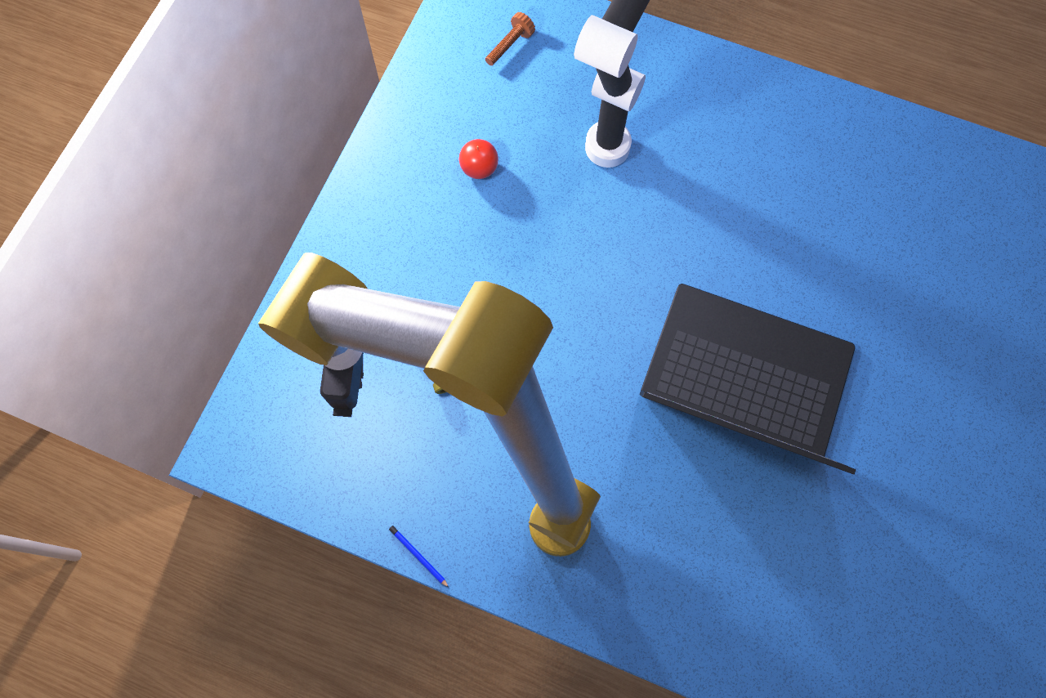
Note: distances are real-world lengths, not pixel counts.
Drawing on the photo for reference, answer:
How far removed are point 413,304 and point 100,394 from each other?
45.15 inches

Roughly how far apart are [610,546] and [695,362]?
332 millimetres

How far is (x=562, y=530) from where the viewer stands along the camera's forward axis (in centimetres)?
117.9

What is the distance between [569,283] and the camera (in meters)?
1.52

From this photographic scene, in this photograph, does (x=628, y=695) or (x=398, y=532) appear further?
(x=628, y=695)

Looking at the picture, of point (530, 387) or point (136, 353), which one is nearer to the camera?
point (530, 387)

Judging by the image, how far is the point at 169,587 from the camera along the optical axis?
2.17 meters

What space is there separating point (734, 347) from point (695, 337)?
6.7 cm

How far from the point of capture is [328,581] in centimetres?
217.7

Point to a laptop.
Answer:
(750, 373)

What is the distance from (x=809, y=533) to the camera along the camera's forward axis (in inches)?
54.82

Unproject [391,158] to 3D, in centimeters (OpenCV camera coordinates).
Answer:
(-23.8, -34.3, 159.8)

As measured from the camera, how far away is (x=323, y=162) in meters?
2.19

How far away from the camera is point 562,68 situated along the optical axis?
165.8cm

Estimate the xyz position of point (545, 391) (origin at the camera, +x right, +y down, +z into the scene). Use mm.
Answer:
(37, 69, 1464)

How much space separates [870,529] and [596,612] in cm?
45.3

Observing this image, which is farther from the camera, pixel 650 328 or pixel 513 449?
pixel 650 328

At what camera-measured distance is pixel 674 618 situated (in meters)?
1.35

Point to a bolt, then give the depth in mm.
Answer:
(518, 30), 1648 mm
